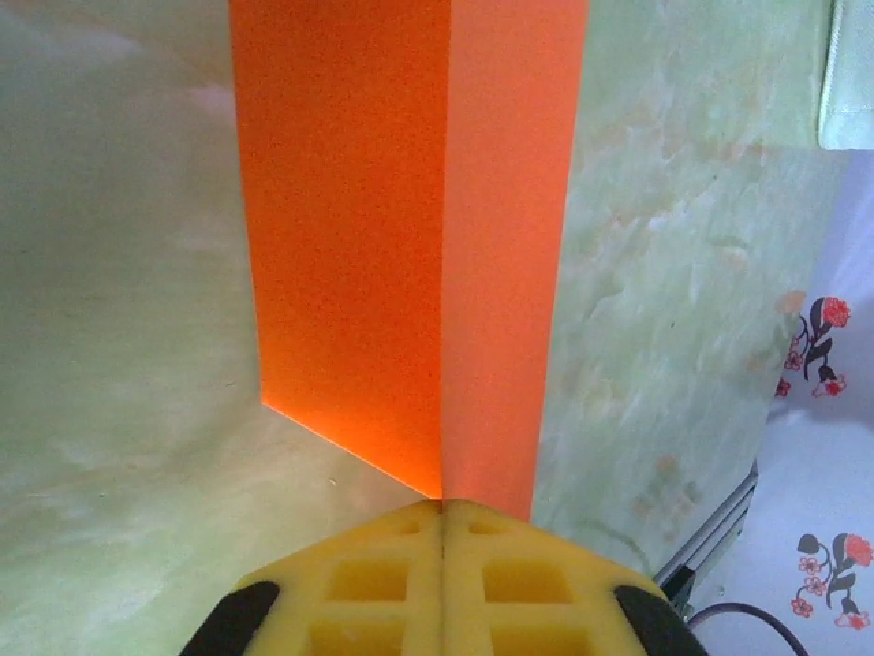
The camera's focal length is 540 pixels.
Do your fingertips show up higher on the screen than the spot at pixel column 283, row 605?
Yes
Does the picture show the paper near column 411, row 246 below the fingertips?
No
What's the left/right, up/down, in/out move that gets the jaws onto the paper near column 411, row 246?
Left by 0.5 cm; up by 4.4 cm; forward by 0.6 cm
